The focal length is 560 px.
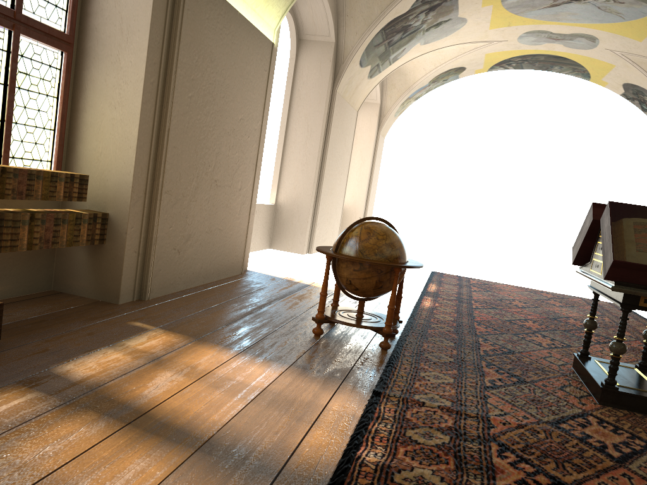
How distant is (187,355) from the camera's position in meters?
5.05

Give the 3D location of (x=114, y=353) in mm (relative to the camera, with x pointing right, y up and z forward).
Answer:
(-1799, -859, 4827)

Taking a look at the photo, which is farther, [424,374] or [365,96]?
[365,96]

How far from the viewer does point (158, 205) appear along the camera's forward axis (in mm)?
6777

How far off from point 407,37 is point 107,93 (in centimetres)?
1093

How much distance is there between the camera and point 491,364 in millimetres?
6264

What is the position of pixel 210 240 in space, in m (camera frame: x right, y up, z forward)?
(-1.69, 0.19, 8.41)

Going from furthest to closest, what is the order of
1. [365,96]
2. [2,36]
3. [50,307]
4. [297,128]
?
[365,96], [297,128], [50,307], [2,36]

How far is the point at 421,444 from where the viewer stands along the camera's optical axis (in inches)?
152

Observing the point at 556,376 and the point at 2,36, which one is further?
the point at 556,376

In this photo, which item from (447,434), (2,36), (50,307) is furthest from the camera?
(50,307)

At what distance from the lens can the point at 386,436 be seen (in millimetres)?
3899

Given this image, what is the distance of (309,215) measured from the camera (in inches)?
554

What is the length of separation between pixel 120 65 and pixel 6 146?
1.54 meters

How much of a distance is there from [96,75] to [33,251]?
2.11 m

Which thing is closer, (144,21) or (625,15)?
(144,21)

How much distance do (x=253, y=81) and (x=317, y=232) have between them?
629 cm

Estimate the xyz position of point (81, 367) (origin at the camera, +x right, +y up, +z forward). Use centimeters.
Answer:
(-190, -89, 440)

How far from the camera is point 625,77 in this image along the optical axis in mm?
19174

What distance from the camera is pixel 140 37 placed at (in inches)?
243

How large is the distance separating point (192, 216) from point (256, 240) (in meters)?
5.56

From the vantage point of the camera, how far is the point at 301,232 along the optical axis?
14081 mm

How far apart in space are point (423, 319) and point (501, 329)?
48.1 inches
